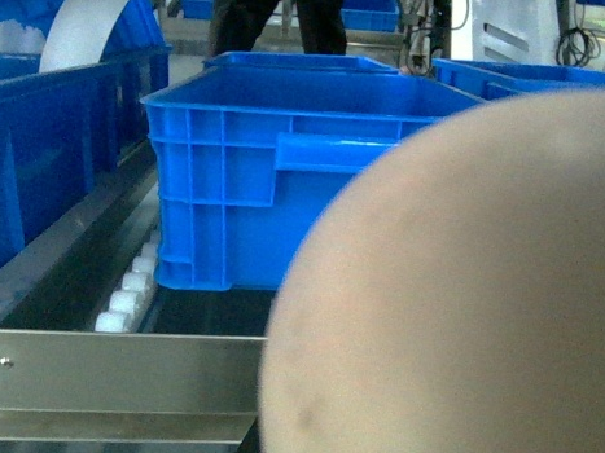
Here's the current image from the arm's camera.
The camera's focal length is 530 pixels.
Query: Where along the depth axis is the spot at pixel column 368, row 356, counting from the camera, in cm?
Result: 6.4 cm
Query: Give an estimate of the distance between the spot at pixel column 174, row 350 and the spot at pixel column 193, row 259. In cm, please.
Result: 9.8 cm
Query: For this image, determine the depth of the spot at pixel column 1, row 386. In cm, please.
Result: 36.6 cm
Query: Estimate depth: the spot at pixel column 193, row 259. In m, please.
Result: 0.440 m
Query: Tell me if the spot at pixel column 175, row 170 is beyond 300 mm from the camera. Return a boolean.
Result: true
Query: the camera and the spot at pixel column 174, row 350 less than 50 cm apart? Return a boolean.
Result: true
